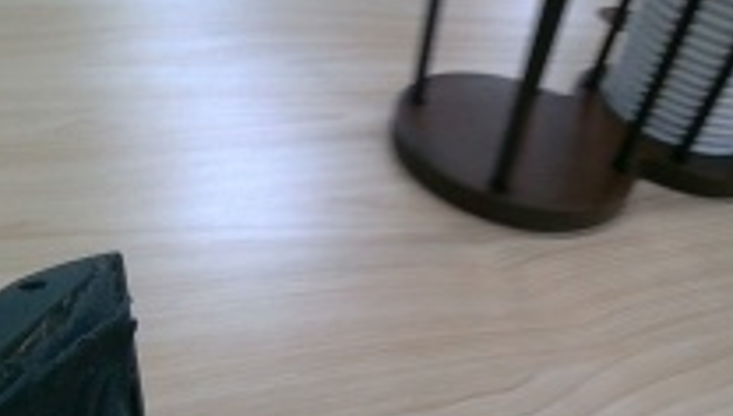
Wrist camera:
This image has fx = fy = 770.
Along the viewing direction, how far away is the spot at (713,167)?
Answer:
33.9 cm
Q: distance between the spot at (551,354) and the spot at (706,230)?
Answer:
12.1 cm
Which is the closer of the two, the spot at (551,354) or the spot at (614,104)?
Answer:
the spot at (551,354)
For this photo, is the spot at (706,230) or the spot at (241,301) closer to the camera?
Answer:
the spot at (241,301)
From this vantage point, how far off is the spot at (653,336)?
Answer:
25.5 cm
